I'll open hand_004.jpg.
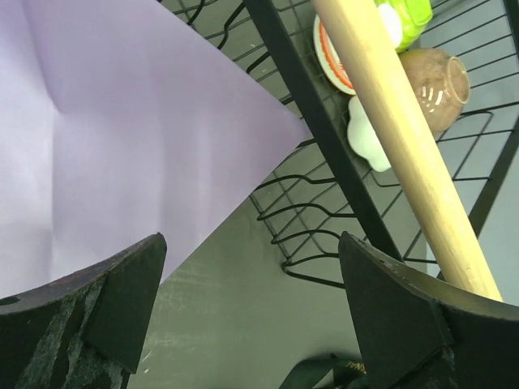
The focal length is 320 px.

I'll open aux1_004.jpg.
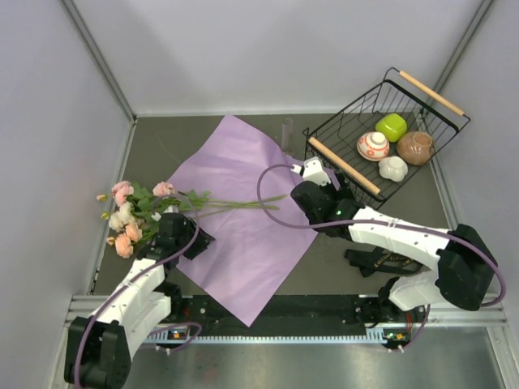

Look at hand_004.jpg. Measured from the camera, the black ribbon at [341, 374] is 33.5 centimetres away.
